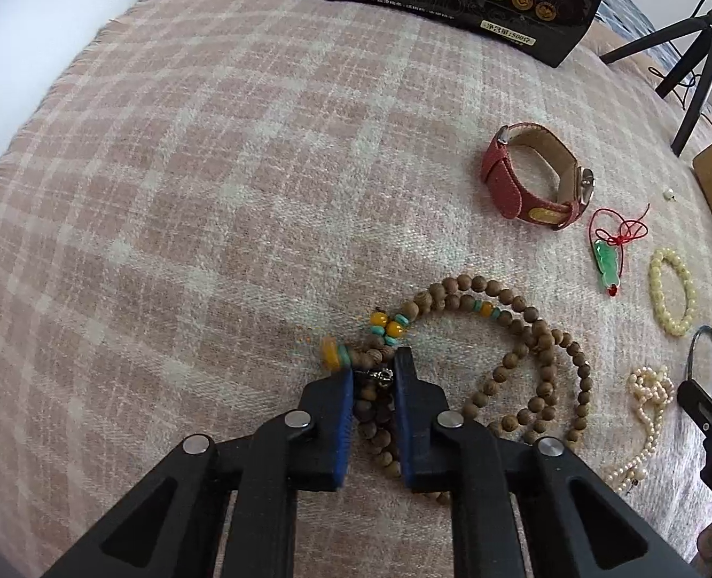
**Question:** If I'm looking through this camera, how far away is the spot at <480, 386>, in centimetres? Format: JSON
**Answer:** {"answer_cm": 11.9}

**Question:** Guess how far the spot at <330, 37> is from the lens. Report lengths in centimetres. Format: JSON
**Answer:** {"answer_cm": 16.8}

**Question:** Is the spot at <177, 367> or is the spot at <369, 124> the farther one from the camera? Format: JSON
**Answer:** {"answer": "spot at <369, 124>"}

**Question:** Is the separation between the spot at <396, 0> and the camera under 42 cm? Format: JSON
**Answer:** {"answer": true}

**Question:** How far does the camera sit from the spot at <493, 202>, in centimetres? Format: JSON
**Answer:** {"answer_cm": 14.2}

